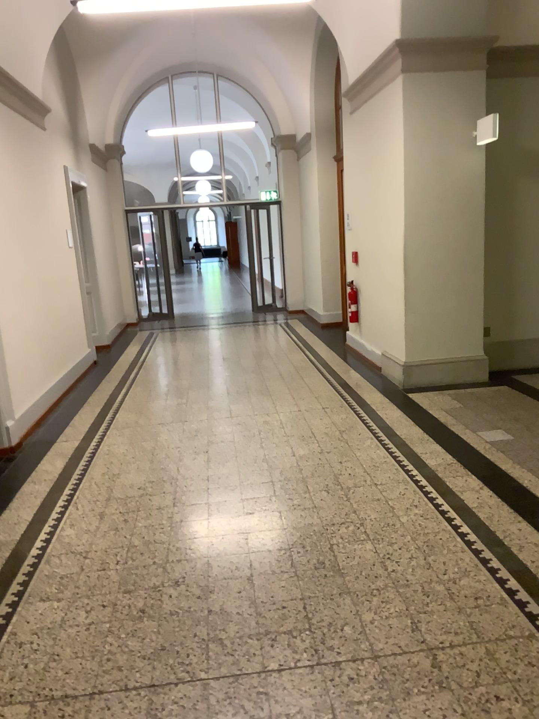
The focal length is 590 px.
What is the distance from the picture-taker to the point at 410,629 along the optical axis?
227cm

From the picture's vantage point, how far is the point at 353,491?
137 inches

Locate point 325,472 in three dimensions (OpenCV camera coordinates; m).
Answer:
(0.35, 0.73, 3.79)

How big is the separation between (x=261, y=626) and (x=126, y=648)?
20.5 inches

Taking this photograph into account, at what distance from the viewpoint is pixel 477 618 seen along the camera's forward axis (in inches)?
90.8

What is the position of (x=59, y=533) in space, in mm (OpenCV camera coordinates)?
(-1139, 948, 3199)

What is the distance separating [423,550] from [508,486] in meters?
0.91

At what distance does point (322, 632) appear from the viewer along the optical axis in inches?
90.0

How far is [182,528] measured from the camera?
317cm

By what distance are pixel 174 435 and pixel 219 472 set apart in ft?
2.86

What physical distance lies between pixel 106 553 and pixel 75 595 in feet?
1.13

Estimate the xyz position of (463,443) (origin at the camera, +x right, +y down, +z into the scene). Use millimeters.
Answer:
(1331, 597, 4109)

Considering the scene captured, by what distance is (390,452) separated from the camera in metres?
4.05

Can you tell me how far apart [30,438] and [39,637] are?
9.31 feet

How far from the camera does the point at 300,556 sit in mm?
2822

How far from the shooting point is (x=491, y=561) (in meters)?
2.66

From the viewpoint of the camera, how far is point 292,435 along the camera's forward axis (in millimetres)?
4488
